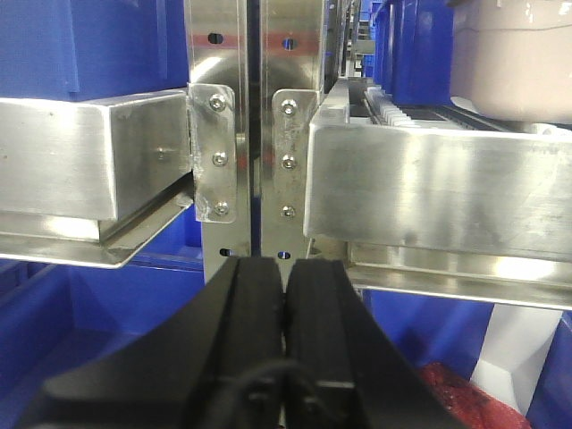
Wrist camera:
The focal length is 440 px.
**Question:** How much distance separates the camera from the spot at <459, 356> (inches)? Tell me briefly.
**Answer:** Close to 34.5 inches.

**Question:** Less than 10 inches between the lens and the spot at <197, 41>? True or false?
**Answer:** False.

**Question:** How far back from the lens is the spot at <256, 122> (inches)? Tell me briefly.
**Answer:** It's 14.5 inches away.

